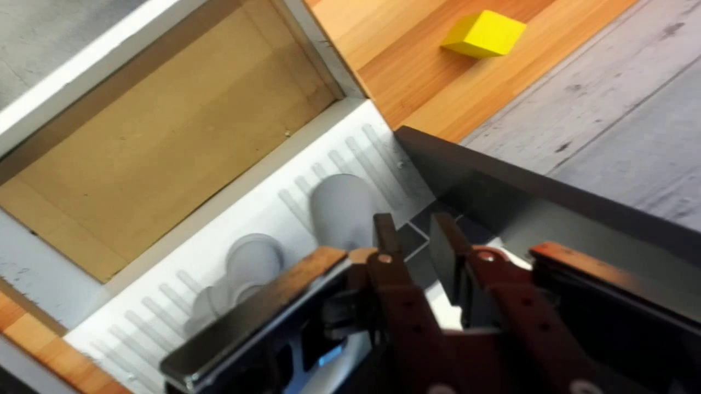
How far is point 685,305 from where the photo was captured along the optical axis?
99 mm

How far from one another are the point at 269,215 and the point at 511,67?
24.6 centimetres

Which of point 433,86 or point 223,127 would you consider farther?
point 223,127

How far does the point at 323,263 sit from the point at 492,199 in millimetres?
149

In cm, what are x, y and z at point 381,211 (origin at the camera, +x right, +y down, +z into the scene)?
(2.8, 1.3, 35.9)

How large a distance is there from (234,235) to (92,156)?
176 mm

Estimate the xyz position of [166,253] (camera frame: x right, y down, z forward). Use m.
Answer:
(-0.160, 0.049, 0.350)

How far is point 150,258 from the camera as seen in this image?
1.240 ft

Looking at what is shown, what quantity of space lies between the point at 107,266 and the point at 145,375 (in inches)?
5.11

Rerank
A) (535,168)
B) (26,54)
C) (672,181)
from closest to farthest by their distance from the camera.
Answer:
(672,181) < (535,168) < (26,54)

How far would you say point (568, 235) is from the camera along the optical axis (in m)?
0.18

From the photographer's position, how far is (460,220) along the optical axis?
31.5cm

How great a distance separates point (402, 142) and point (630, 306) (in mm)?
244

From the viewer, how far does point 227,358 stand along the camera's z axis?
0.281 ft

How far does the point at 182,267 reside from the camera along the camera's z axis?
1.124ft

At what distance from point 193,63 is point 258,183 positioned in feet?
0.49

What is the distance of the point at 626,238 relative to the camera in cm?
14.1

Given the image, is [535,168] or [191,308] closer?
[535,168]

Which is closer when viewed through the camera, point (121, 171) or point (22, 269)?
point (22, 269)

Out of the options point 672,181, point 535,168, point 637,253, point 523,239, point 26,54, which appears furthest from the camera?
point 26,54

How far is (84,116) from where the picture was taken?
15.02 inches

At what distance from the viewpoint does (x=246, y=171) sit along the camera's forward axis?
1.420 ft

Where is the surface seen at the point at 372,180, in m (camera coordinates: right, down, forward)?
(0.019, -0.014, 0.351)
